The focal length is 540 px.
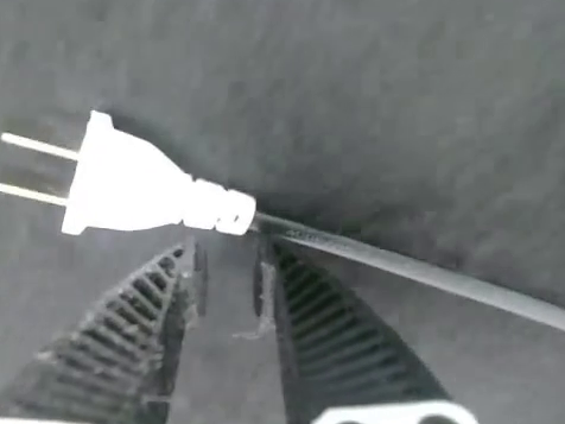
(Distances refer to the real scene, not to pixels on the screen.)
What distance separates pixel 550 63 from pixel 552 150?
18mm

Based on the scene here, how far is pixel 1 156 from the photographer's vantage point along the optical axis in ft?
0.369

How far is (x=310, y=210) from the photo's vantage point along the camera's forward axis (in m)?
0.118

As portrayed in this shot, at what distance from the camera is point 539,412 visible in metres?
0.157

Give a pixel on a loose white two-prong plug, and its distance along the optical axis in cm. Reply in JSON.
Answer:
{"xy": [122, 191], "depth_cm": 11.3}

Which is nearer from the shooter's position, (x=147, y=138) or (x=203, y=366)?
(x=147, y=138)

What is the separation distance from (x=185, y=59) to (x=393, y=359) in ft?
0.211

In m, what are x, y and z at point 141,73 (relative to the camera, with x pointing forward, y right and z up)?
(0.100, -0.027, 0.026)

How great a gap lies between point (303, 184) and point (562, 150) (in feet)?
0.162

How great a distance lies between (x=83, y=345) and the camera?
3.66 inches

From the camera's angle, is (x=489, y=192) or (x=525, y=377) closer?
(x=489, y=192)

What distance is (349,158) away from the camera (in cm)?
11.0

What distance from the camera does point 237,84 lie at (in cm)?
10.1

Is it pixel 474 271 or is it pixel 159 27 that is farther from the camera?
pixel 474 271

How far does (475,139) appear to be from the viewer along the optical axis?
0.106 metres

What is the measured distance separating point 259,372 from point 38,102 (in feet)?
0.302

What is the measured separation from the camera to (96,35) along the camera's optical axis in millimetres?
96

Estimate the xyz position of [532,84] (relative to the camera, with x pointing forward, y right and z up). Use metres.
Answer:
(0.099, 0.044, 0.023)
